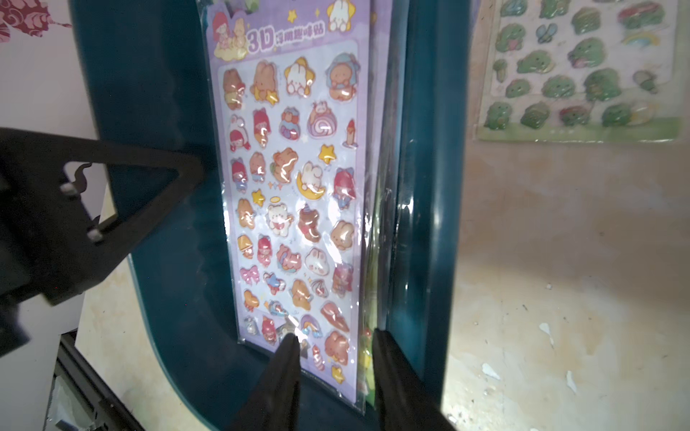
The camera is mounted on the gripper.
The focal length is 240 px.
The extra depth of the frog sheet at (582, 75) over the stickers at (291, 186) is 2.1 cm.
The distance between the lens and the surface at (481, 387) is 16.2 cm.
From the look of it, the surface at (394, 80) is 10.0 cm from the camera.
Comparing the surface at (191, 122) and the surface at (77, 348), the more distant object is the surface at (77, 348).
